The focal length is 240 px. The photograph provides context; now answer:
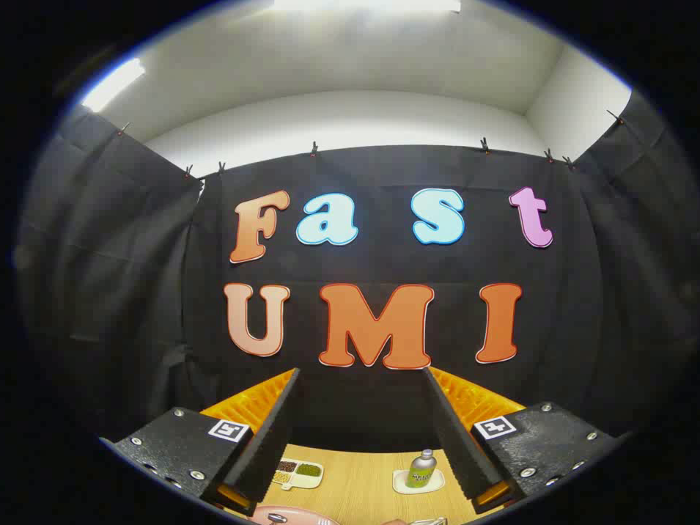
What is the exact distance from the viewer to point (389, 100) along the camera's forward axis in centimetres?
110.3

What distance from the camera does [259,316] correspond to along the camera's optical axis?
2.668 feet

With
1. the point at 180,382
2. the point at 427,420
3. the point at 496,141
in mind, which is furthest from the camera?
the point at 496,141

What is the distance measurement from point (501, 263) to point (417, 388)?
0.55 metres

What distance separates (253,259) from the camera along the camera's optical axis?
2.919ft

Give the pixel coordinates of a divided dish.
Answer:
[298,473]

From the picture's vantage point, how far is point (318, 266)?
82.2 cm

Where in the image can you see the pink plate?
(293,515)

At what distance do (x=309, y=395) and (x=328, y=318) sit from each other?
0.32m

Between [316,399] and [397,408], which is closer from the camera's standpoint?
[397,408]

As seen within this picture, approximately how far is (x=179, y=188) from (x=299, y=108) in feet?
2.95

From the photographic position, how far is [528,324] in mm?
612

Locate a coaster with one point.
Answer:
(401,486)

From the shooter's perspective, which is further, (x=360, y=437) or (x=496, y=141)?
(x=496, y=141)

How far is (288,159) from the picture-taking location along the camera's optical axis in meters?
1.02

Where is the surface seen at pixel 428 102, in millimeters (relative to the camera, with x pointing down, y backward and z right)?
(-1106, -1063, 444)

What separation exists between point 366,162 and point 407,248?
0.47 metres

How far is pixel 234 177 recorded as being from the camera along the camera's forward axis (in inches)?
41.98

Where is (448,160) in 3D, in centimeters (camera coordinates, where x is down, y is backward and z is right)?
(-48.7, -85.0, 39.7)

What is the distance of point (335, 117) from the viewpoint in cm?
111.5
